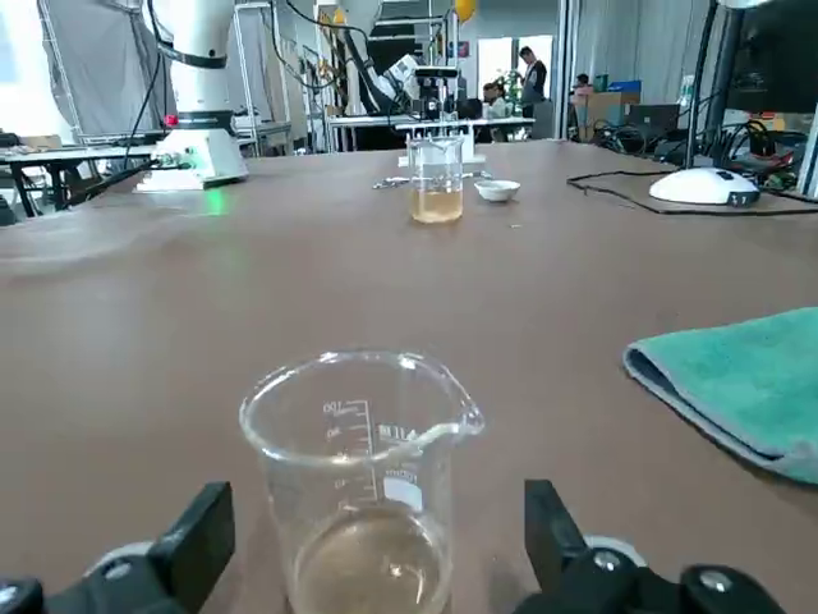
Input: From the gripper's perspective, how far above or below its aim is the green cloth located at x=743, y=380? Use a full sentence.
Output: In the eye-in-hand camera, the up/down gap between the gripper's aim and the green cloth is 10 mm up.
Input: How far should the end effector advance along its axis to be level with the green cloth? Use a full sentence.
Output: Projected onto the approach axis, the distance from the fingertips to the green cloth comes to 88 mm.
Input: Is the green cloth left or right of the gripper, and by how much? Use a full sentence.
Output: Taken left-right from the claw, the green cloth is located 172 mm right.
